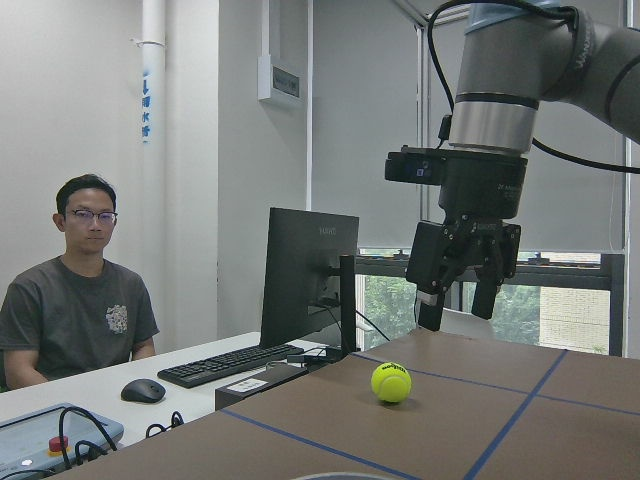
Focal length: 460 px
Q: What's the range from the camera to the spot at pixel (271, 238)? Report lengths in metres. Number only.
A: 1.01
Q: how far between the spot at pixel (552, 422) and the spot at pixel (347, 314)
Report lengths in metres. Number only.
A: 0.56
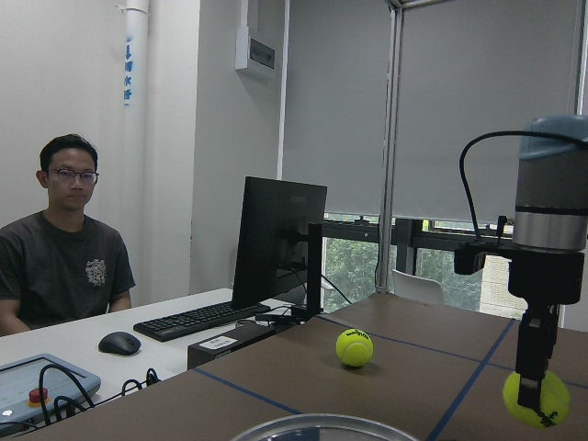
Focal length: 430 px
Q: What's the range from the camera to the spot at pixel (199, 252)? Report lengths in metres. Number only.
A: 2.28
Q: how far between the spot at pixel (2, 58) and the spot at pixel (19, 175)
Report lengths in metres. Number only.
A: 0.54
